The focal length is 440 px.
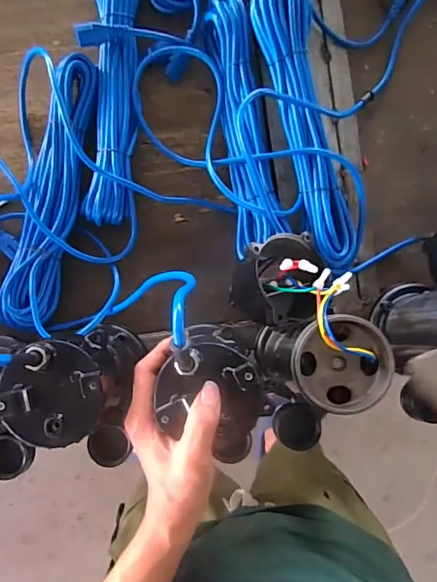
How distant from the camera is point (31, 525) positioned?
49.86 inches

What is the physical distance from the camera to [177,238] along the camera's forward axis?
0.598 metres

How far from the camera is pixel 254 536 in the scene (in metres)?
0.428

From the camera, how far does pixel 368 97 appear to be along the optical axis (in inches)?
24.57

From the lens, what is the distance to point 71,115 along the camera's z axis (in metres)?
0.561

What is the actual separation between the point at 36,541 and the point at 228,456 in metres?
1.074

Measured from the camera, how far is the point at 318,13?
0.634m

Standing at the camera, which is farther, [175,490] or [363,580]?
[363,580]

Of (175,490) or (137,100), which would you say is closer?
(175,490)

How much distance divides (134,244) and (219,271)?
4.71 inches

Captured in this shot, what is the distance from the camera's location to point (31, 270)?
1.738ft

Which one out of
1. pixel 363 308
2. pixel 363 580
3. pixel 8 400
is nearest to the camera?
pixel 8 400

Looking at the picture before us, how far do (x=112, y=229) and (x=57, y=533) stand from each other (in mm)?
1113

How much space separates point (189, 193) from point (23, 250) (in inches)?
9.08

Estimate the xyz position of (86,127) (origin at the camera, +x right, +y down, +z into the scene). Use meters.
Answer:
(-0.173, -0.211, 0.571)

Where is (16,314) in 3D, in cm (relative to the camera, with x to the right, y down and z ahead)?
(-25.4, 2.9, 53.3)

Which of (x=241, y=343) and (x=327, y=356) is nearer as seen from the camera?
(x=327, y=356)

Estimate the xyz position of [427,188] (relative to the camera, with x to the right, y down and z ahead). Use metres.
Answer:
(0.284, -0.139, 0.627)

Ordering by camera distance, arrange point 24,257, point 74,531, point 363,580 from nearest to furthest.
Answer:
point 363,580, point 24,257, point 74,531

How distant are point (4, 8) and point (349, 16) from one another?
48.1 cm

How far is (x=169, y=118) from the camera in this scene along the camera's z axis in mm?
609

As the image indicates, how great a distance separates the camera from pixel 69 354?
342 mm

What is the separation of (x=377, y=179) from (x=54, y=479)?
4.018 ft
